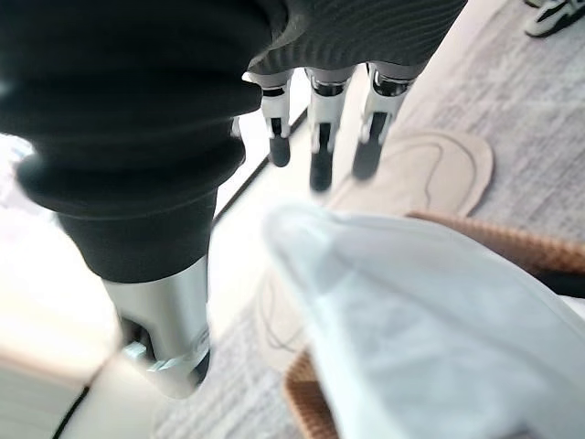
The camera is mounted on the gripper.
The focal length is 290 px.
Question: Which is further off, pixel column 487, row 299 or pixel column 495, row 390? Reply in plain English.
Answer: Pixel column 487, row 299 is farther.

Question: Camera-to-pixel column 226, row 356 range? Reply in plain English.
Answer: I'd say 88.6 centimeters.

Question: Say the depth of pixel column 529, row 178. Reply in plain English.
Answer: 51.1 centimeters, roughly.

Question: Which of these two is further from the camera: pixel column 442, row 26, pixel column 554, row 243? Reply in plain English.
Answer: Pixel column 554, row 243 is the more distant one.

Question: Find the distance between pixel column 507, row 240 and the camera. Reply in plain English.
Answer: Looks like 29.8 centimeters.

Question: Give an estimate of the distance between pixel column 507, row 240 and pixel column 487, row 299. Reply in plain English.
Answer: 11.8 centimeters

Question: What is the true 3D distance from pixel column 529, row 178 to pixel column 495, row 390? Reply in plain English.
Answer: roughly 49.3 centimeters

